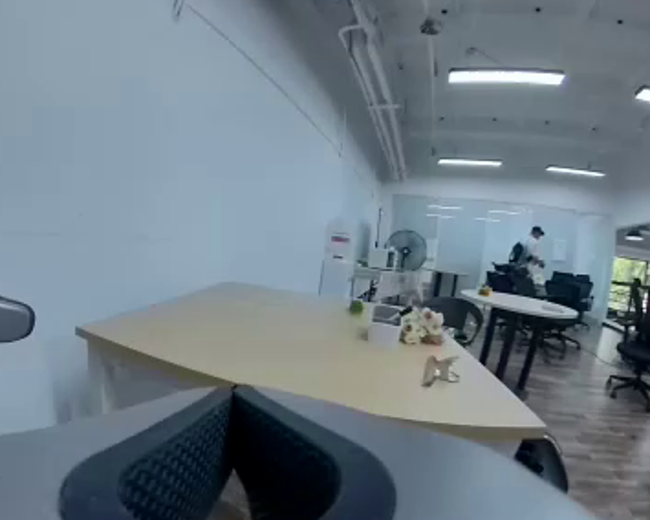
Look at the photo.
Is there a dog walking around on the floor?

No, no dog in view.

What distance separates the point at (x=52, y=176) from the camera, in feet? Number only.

1.8

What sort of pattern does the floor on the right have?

It has a wood-like plank pattern in brownish-grey tones.

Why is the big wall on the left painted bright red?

It isn't red; the wall on the left is a plain pale, bluish white.

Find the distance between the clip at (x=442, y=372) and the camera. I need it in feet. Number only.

2.1

